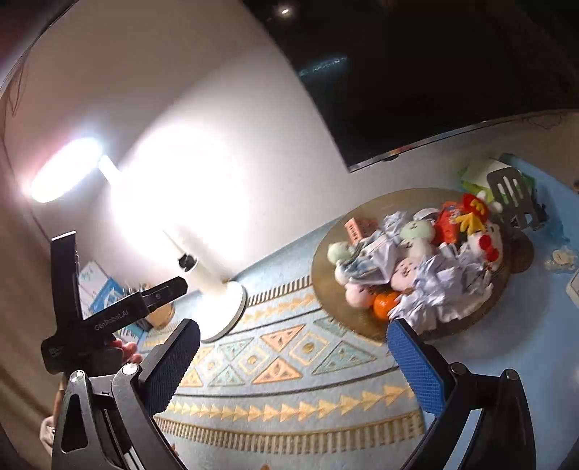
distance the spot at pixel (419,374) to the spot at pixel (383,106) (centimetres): 29.9
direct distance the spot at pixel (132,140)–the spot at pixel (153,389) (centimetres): 51.5
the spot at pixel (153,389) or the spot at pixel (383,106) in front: spot at pixel (153,389)
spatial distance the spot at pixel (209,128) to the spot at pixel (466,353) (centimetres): 51.9
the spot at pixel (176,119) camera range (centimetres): 33.4
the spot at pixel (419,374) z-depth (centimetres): 7.1
